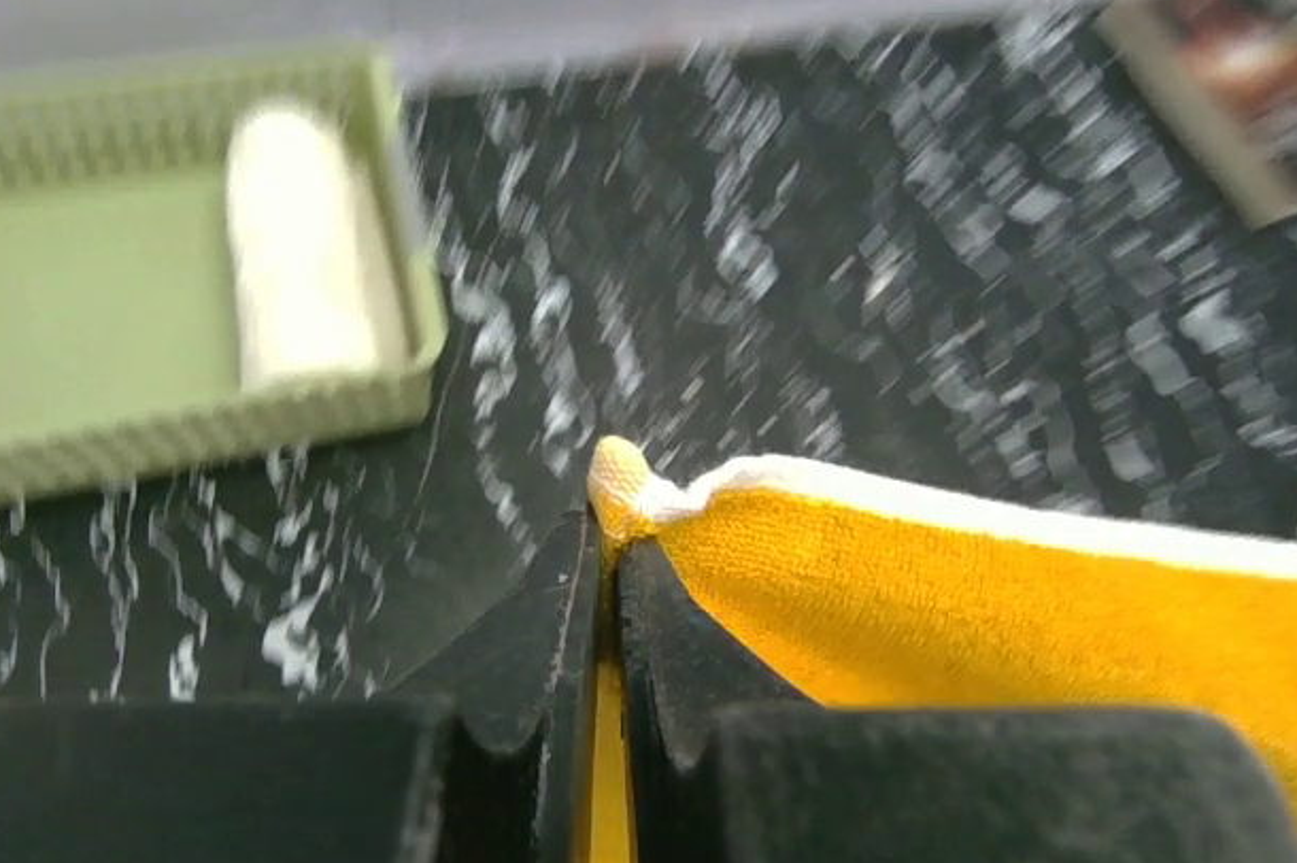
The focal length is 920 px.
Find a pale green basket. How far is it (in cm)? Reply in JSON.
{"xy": [3, 300], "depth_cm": 51.6}
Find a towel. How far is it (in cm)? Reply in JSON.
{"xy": [911, 594], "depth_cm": 14.5}
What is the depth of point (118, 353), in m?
0.511
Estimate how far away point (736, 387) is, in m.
0.551
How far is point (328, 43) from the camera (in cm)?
59.5
